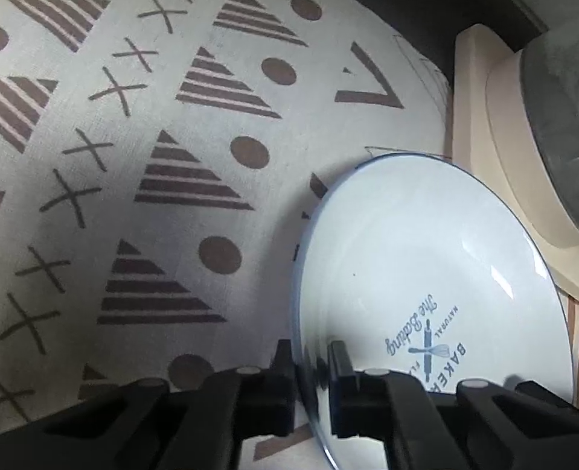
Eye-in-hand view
distance from camera to the spot at pixel (x=446, y=182)? Roughly 19.8 centimeters.
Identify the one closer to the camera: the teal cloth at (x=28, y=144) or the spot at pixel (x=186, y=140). There isn't a teal cloth in this view.
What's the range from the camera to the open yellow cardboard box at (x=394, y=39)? This image doesn't seem to have an open yellow cardboard box in it.
Can you see a white plate? Yes.
